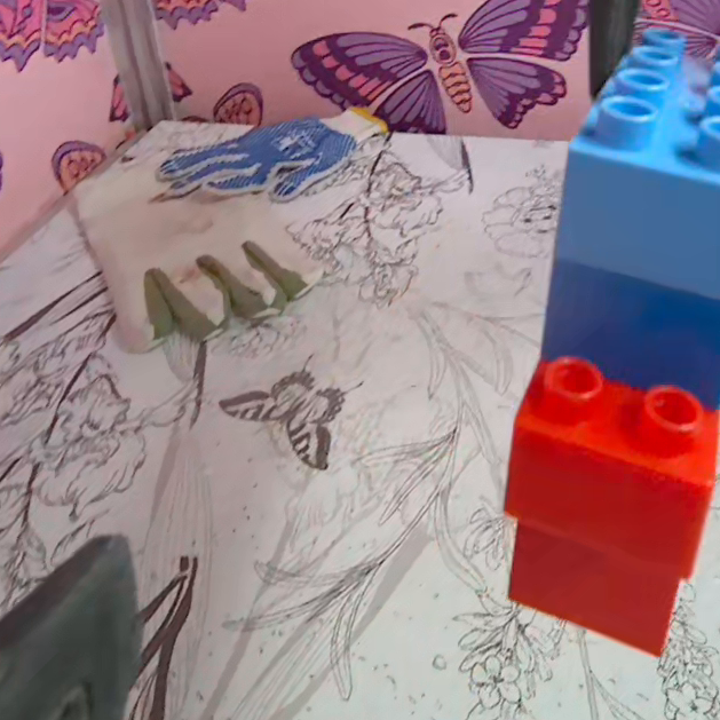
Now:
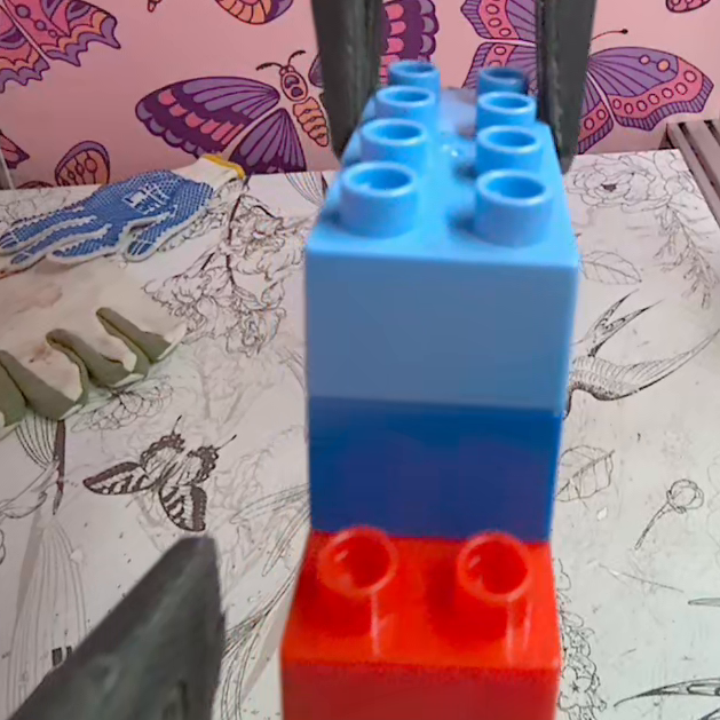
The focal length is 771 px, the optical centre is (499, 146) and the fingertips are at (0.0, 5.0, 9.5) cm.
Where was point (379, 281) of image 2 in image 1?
[622, 181]
